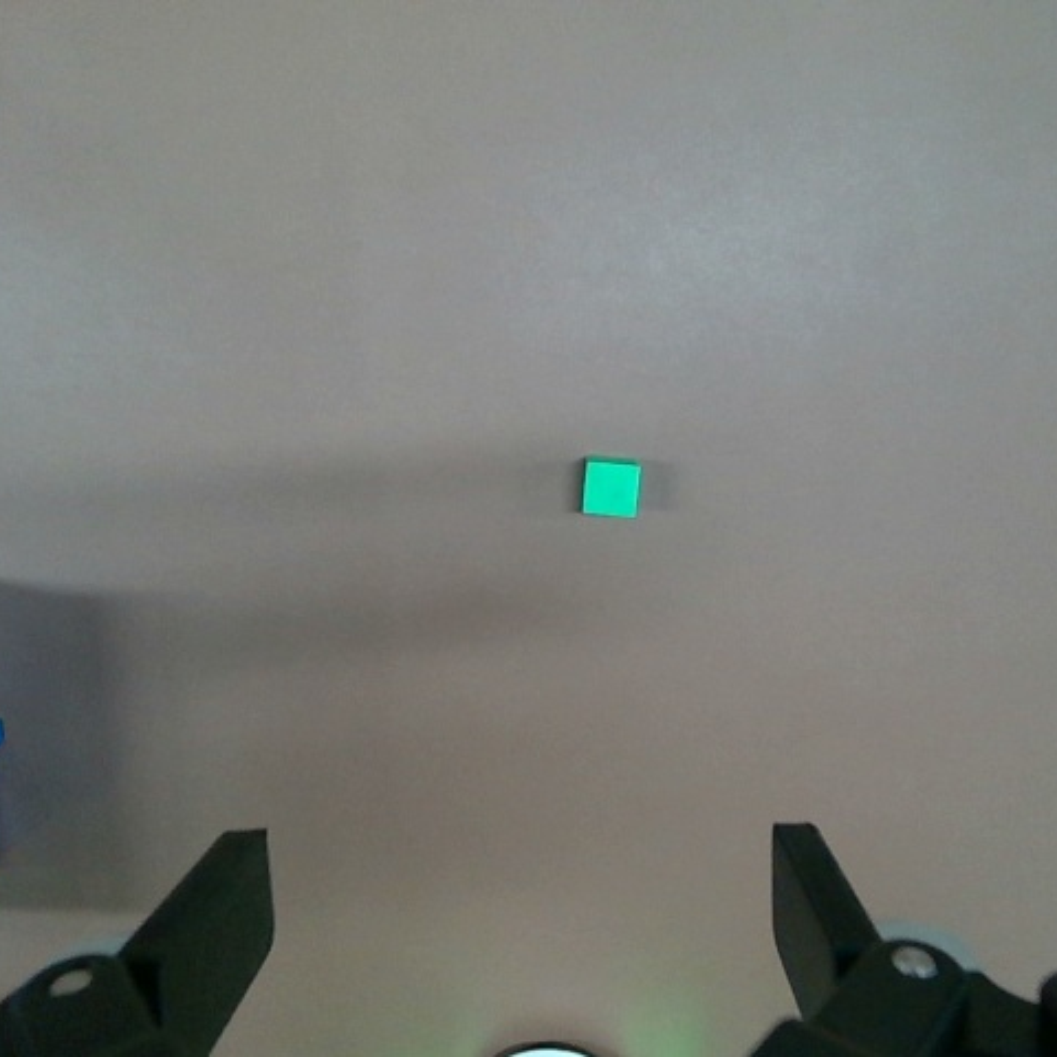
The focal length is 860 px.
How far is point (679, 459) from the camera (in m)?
0.597
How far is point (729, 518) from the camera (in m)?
0.606
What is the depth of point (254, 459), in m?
0.599
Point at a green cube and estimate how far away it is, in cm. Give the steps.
Pixel: (611, 478)
Opposite edges: (583, 484), (640, 490)
Apparent span = sqrt((640 - 583)^2 + (490 - 484)^2) = 57 px
True span: about 3.8 cm
Depth = focal length * true span / apparent span = 860 * 3.8 / 57 = 57.3 cm
